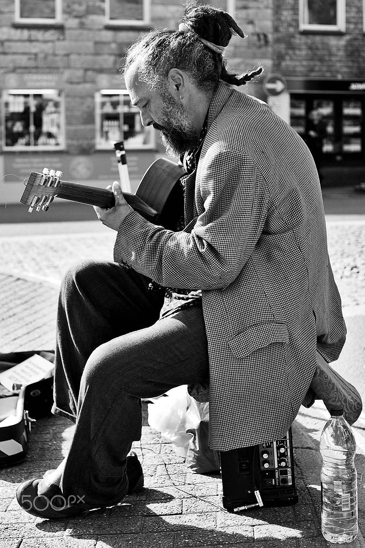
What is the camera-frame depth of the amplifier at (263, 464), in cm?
243.4
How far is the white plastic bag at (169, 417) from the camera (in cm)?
291.4
